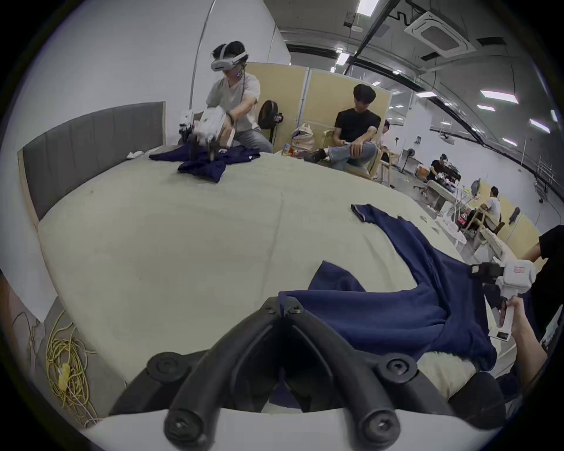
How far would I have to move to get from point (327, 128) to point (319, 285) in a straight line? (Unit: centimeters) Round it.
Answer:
About 197cm, straight-line.
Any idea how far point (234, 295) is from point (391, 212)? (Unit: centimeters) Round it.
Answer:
approx 71cm
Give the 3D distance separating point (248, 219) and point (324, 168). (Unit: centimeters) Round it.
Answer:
Roughly 75cm.
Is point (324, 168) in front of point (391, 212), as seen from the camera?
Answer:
nope
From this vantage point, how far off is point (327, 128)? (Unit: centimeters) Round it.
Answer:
Looks like 172cm.
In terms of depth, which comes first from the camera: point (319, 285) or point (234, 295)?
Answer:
That's point (234, 295).
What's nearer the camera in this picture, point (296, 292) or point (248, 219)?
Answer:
Point (296, 292) sits closer.
